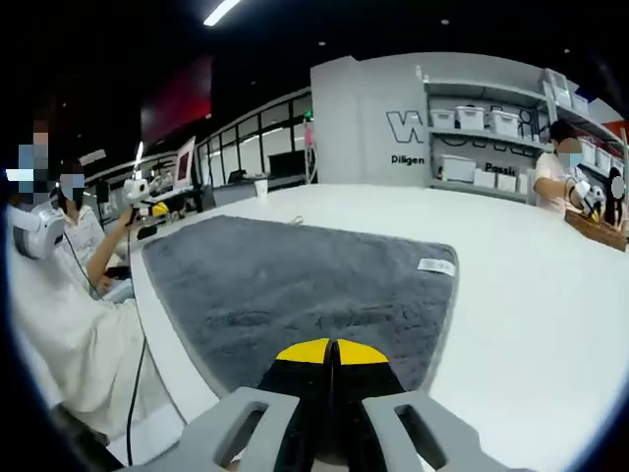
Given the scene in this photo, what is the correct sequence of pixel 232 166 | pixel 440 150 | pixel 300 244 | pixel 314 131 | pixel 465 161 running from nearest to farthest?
pixel 300 244 < pixel 465 161 < pixel 440 150 < pixel 314 131 < pixel 232 166

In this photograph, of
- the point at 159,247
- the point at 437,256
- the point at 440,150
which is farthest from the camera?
the point at 440,150

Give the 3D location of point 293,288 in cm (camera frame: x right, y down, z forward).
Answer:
(-3.9, 4.9, 23.2)

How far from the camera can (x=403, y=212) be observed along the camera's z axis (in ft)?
1.764

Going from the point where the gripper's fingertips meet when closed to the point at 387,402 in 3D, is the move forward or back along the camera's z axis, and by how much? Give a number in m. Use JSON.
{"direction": "back", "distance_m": 0.077}

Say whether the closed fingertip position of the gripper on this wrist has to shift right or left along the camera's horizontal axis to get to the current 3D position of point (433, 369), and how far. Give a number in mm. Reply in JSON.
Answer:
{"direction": "right", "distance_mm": 66}

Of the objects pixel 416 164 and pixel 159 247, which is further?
pixel 416 164

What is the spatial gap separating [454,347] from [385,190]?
2.979 ft

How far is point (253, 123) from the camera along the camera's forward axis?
14.204 ft

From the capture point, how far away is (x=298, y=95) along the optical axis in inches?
135.11

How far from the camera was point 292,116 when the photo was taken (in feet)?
12.178

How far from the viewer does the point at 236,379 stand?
12.0cm

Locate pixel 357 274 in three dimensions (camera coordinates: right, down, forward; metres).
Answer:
(0.037, 0.035, 0.251)

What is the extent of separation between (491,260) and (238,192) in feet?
9.404

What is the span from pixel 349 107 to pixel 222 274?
3015mm

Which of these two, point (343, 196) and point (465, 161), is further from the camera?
point (465, 161)

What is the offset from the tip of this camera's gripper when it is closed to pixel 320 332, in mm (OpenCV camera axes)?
(-17, 18, 38)

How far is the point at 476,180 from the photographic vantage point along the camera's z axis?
171.0 centimetres

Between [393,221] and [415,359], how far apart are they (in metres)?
0.376

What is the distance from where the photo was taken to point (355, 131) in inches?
102.10

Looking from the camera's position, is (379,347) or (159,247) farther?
(159,247)

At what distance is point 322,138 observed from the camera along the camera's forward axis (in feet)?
9.209

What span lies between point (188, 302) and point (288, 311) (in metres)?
0.136

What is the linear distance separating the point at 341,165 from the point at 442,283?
2922 mm

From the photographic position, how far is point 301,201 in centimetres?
80.3

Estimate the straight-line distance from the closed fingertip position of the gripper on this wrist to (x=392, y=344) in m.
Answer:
0.049

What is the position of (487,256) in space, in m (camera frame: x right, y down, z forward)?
(0.264, 0.017, 0.267)
